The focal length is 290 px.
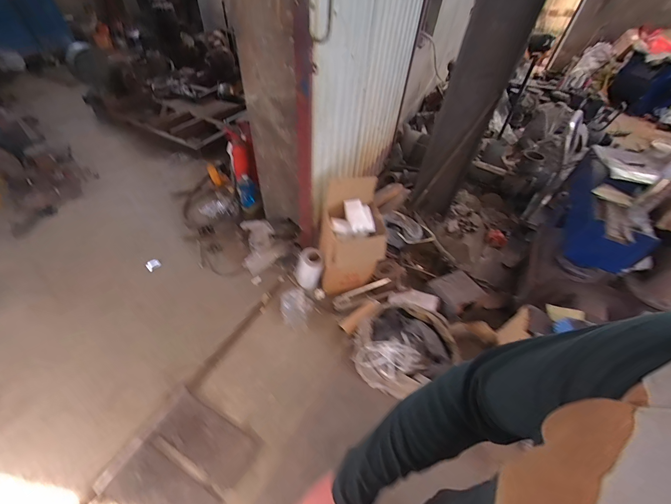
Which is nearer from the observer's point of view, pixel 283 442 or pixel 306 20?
pixel 306 20

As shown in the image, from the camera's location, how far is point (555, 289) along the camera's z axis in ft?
4.89

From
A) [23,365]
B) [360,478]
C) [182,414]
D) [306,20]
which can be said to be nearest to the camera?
[360,478]

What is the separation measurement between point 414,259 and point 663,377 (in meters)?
1.81

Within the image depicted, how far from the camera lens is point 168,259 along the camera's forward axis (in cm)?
185.0

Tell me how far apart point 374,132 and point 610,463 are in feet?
6.93

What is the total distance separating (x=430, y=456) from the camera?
40.9 centimetres

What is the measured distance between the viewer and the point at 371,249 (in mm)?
1559

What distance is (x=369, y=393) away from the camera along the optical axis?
142.9 cm

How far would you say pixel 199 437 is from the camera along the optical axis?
3.987 feet

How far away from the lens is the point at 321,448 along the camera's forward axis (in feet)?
4.22

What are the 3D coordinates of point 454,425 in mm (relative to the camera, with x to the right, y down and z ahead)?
(160, 235, 389)

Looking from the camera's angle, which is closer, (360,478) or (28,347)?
(360,478)

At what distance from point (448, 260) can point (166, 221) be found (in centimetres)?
198.3

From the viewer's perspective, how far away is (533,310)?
4.492 ft

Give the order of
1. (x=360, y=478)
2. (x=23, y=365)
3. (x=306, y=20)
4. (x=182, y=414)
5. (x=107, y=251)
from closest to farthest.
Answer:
1. (x=360, y=478)
2. (x=306, y=20)
3. (x=182, y=414)
4. (x=23, y=365)
5. (x=107, y=251)

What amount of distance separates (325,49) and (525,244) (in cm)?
187.1

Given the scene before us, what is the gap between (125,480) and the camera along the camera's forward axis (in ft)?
3.56

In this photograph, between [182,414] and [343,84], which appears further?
[343,84]

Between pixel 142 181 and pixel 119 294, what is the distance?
95.6cm

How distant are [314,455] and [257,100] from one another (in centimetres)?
168.9

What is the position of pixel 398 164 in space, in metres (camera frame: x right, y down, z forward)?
(0.565, -0.780, 2.577)

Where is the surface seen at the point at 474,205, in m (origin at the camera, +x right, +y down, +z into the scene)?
(1.134, -0.376, 2.350)
